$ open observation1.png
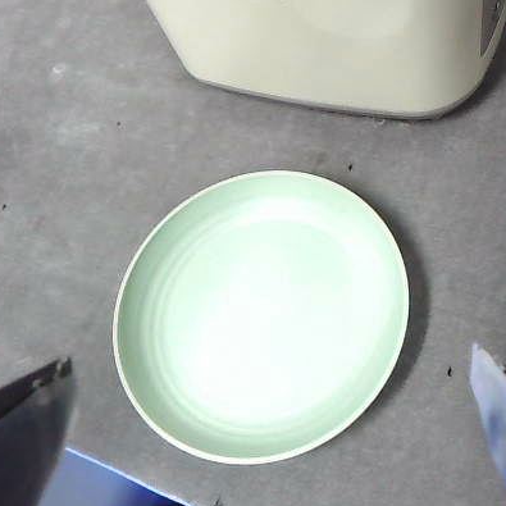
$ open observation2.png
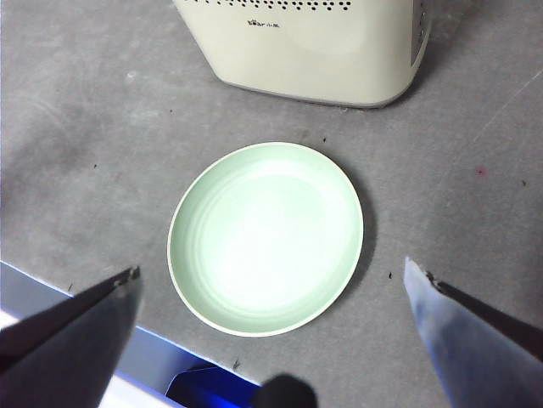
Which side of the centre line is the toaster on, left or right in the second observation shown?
Right.

